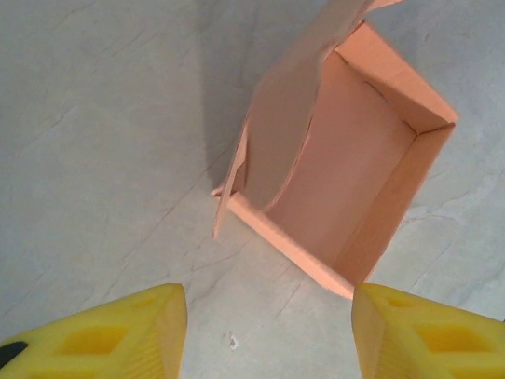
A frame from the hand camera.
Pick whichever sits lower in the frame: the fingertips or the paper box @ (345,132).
the fingertips
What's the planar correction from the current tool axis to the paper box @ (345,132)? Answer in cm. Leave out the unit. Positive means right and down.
[+5.9, +2.6]
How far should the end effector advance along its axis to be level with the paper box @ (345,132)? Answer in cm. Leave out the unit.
19.1
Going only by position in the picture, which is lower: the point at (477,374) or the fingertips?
the point at (477,374)
